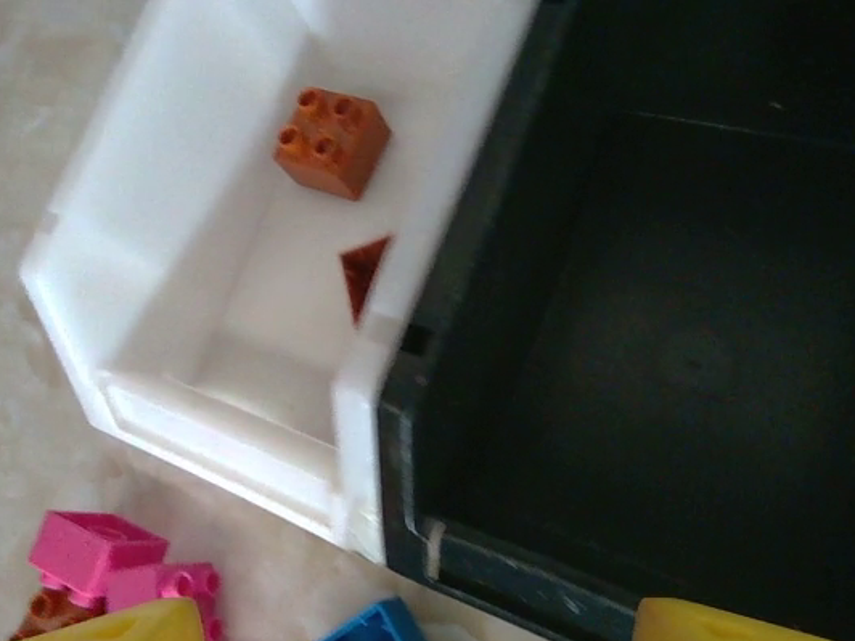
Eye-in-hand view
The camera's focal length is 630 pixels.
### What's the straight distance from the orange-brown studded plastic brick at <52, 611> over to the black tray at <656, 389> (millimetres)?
218 mm

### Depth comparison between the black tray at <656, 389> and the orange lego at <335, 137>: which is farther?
the orange lego

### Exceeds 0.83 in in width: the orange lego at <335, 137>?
yes

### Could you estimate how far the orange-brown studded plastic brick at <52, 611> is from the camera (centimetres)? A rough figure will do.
22 cm

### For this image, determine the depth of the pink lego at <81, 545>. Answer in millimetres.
213 mm

